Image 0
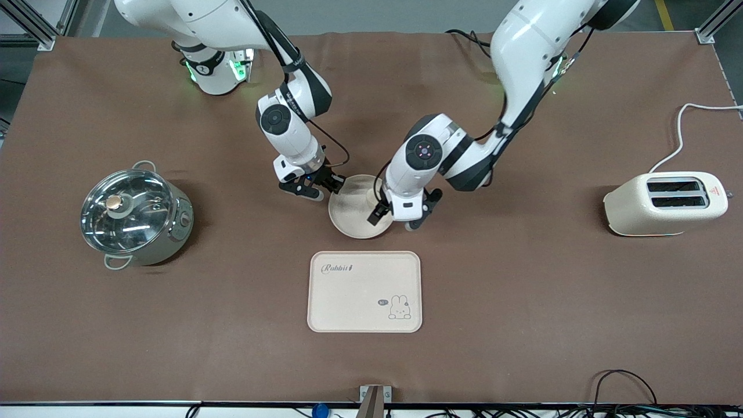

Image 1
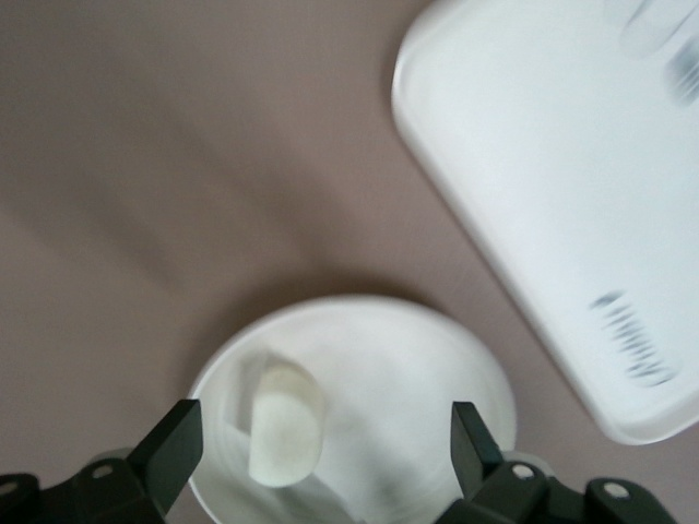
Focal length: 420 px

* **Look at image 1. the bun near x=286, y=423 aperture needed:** 4.1 centimeters.
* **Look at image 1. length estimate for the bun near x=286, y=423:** 7.2 centimeters.
